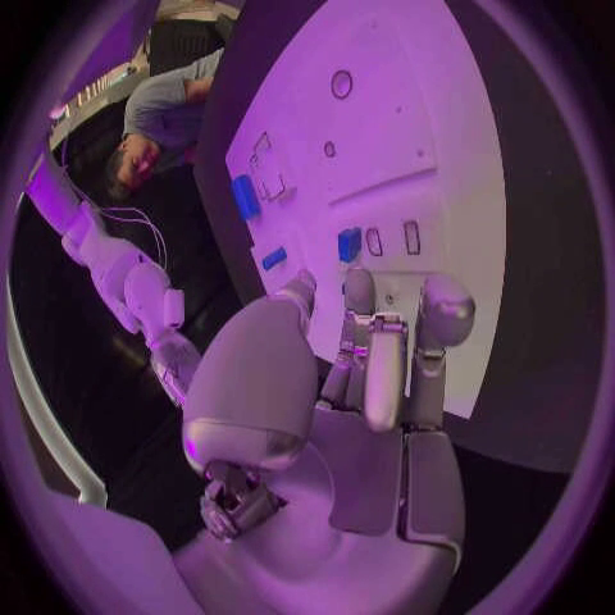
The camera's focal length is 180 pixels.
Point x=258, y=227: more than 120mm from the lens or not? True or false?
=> True.
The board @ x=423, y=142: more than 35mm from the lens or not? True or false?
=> True.
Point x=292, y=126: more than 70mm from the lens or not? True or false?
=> True.
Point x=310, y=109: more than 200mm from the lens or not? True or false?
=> False.
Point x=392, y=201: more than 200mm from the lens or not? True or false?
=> False.
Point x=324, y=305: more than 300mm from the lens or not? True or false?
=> False.
